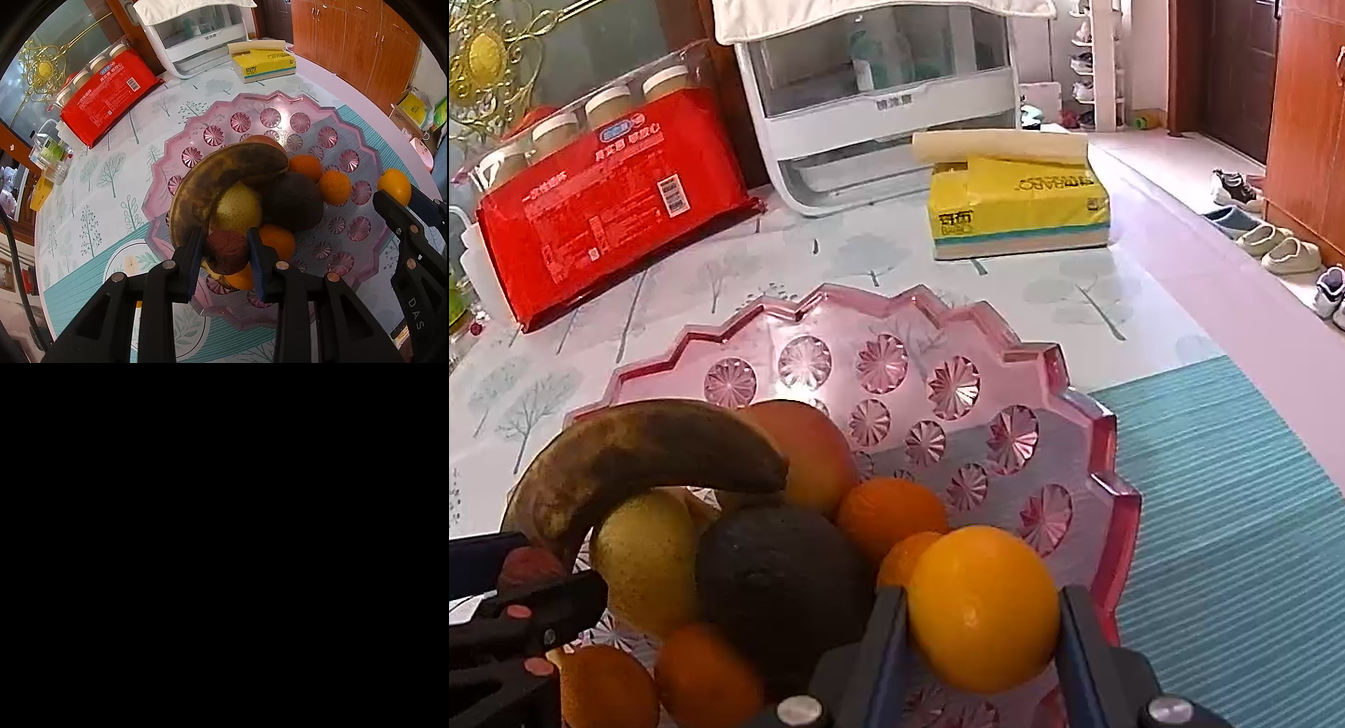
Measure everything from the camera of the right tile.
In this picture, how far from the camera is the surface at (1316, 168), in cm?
149.3 cm
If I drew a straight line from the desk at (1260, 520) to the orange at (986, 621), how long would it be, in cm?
19.5 cm
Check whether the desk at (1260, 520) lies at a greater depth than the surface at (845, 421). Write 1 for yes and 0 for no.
0
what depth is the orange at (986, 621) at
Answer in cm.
9.3 cm
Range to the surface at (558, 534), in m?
0.179 m
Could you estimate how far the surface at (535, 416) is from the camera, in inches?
16.2 in
